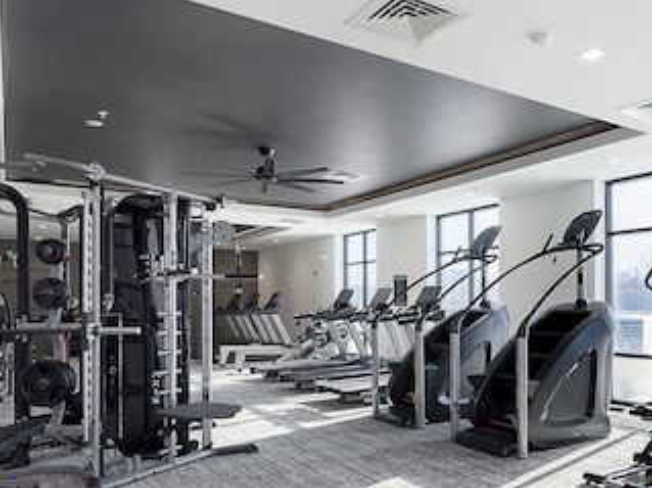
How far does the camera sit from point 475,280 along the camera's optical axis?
400 inches

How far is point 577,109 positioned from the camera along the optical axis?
4926mm

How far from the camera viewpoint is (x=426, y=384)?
6.22 meters

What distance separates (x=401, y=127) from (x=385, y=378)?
3.93 m

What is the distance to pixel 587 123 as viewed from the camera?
19.9 ft

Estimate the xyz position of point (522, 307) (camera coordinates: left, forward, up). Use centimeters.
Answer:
(-288, 850, -93)

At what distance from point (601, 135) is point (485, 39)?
9.58ft

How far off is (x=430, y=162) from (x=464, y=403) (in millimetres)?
3252

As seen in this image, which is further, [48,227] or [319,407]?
[48,227]

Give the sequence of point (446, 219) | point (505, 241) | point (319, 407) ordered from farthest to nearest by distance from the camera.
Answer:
point (446, 219)
point (505, 241)
point (319, 407)

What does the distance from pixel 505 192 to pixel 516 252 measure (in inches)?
34.9

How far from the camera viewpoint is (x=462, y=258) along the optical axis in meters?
6.17

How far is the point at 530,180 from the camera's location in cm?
778

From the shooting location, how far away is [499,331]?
250 inches

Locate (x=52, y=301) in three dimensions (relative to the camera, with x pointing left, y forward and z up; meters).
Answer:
(1.88, 4.54, -0.42)

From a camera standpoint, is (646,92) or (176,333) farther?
(176,333)

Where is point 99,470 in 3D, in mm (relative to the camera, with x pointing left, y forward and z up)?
(1491, 4209, -1531)

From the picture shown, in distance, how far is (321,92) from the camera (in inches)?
209

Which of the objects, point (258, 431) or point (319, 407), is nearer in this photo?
point (258, 431)

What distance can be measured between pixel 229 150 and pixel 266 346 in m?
7.17

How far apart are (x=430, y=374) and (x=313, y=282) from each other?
9.38m

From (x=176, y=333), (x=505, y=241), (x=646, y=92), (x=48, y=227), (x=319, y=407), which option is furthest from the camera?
(x=48, y=227)

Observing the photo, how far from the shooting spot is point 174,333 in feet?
16.2
